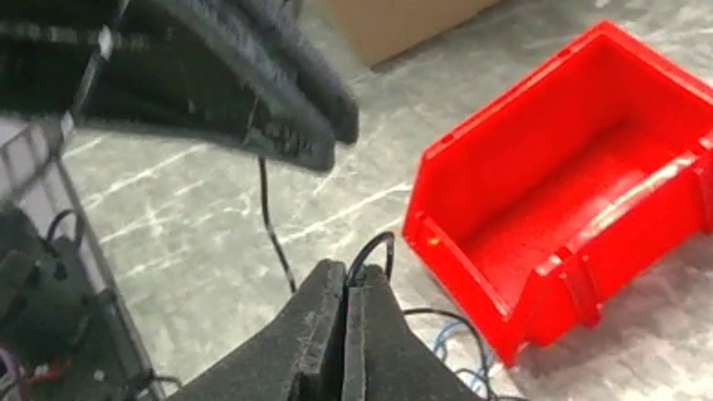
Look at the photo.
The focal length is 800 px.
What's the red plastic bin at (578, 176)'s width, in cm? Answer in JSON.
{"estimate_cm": 13.0}
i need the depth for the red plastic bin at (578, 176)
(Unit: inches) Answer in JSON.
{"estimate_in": 20.5}
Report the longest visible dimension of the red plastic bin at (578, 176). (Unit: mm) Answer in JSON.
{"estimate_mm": 184}
